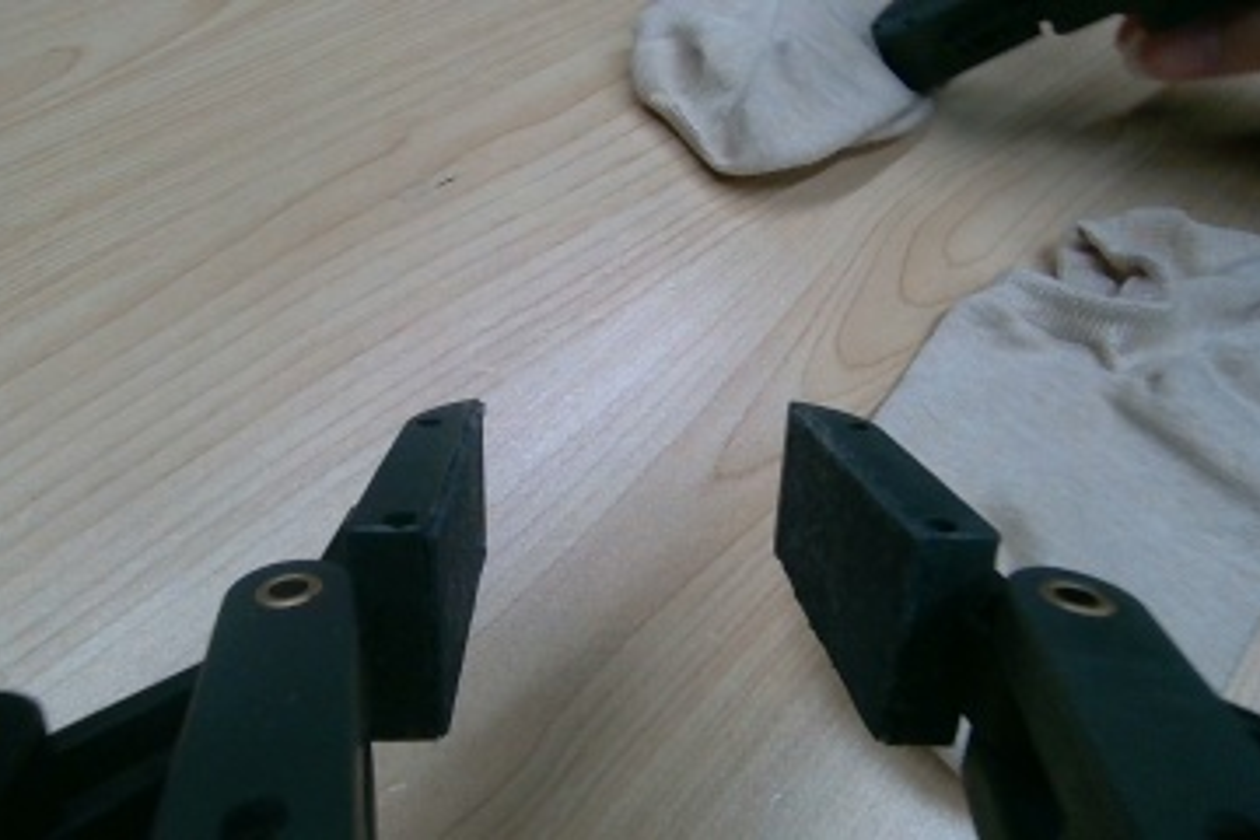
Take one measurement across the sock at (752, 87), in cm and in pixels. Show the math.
Physical size ≈ 8.0 cm
Opposite edges: (635, 87), (901, 87)
Apparent size = 901 − 635 = 266 px
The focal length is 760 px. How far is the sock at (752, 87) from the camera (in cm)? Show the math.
Depth = focal length × physical size ÷ apparent size = 760 × 8.0 ÷ 266 = 22.9 cm
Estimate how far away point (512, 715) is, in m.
0.131
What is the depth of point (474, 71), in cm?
23.3
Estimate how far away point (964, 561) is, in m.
0.070
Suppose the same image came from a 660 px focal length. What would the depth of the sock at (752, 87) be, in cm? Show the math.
Depth = focal length × physical size ÷ apparent size = 660 × 8.0 ÷ 266 = 19.8 cm
